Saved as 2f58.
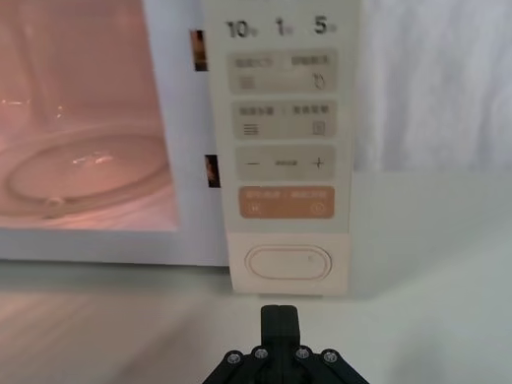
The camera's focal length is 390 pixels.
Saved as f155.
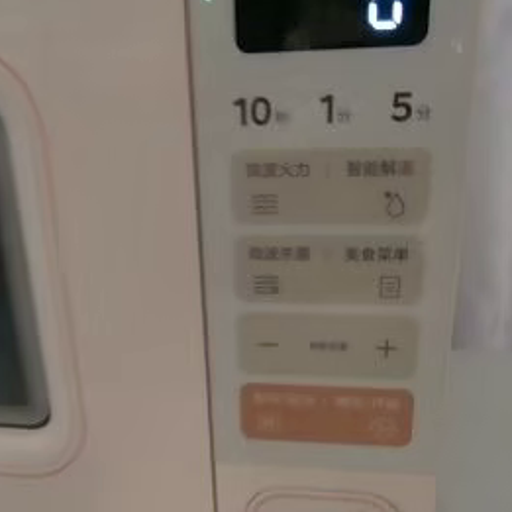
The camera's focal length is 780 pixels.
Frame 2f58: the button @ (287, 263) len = 2.4 inches
